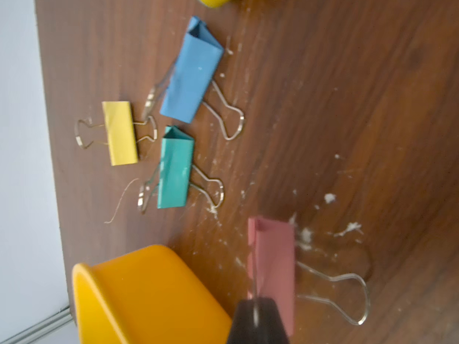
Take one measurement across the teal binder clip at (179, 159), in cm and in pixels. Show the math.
True span ≈ 5.4 cm
Edge pixels: (178, 128), (181, 206)
Apparent span = √((181 - 178)² + (206 - 128)²) = 78 px
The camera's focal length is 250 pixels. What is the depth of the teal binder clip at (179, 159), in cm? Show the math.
Depth = focal length · true span / apparent span = 250 · 5.4 / 78 = 17.3 cm
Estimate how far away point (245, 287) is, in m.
0.167
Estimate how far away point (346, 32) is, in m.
0.098
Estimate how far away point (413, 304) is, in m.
0.100
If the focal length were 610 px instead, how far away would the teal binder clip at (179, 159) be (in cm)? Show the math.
Depth = focal length · true span / apparent span = 610 · 5.4 / 78 = 42.2 cm
